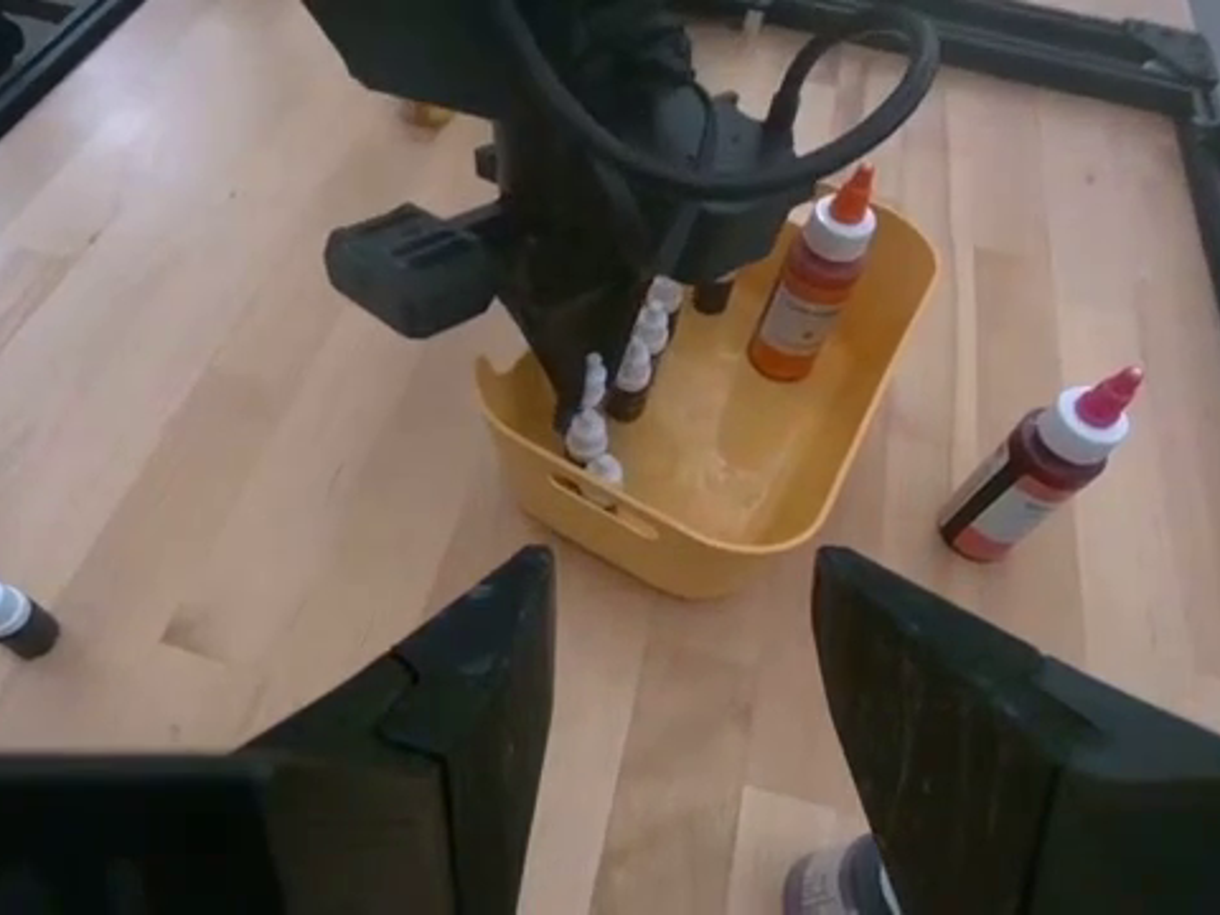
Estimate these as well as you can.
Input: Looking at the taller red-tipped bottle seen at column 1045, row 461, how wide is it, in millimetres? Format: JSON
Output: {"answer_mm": 33}
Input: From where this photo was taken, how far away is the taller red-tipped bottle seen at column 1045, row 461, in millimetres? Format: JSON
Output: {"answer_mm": 320}
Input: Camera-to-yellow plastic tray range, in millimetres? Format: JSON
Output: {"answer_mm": 394}
